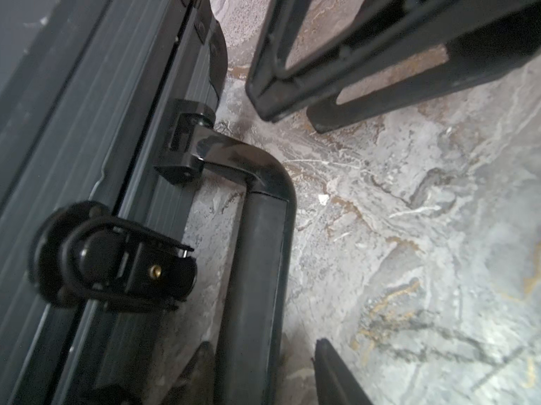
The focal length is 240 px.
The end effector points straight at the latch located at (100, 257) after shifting 2.1 inches to the left and 1.6 inches up.
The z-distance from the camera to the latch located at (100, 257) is 3.1 inches.
